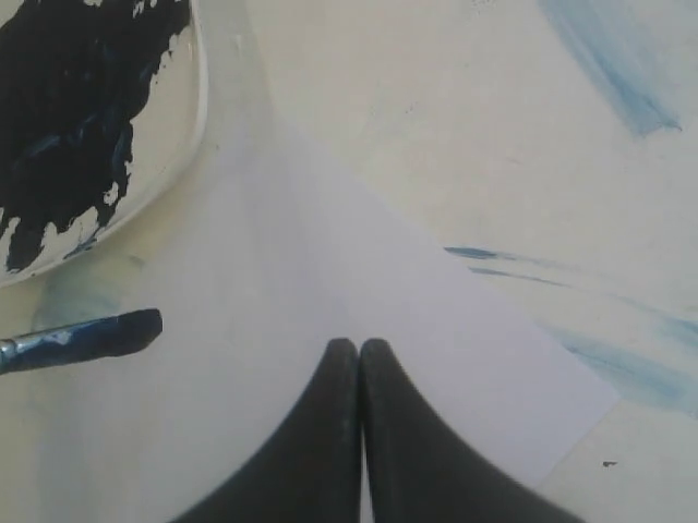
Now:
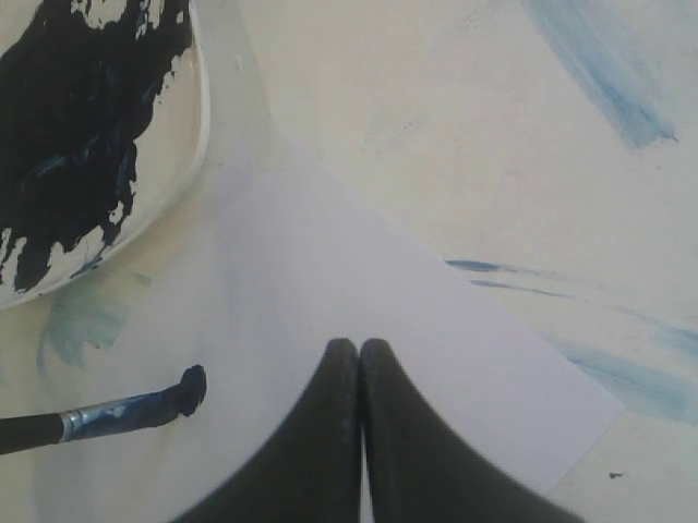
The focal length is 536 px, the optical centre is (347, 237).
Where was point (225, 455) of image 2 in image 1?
[218, 439]
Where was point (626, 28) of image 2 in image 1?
[633, 16]
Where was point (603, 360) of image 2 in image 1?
[600, 349]
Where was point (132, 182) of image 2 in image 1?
[128, 163]
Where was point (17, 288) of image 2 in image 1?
[10, 268]
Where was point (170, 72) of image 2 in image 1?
[168, 51]
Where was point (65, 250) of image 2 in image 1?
[59, 230]
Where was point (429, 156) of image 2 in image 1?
[429, 142]
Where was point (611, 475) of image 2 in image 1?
[604, 464]
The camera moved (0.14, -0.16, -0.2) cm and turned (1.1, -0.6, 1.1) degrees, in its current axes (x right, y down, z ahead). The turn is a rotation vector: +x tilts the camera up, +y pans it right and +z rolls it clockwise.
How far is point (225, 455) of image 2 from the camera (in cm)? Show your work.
Same point in image 1: (218, 439)
Lens distortion: small
With the camera's turn undone = (218, 439) rotated by (-1.1, 0.6, -1.1) degrees = (227, 453)
Shift in x = 227 - 225 = 2 px, too small to triangulate
Depth: about 25.2 cm
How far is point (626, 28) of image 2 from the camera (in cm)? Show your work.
Same point in image 1: (633, 16)
Lens distortion: small
With the camera's turn undone = (633, 16) rotated by (-1.1, 0.6, -1.1) degrees = (634, 21)
Shift in x = 634 - 626 = 8 px, too small to triangulate
Depth: about 18.8 cm
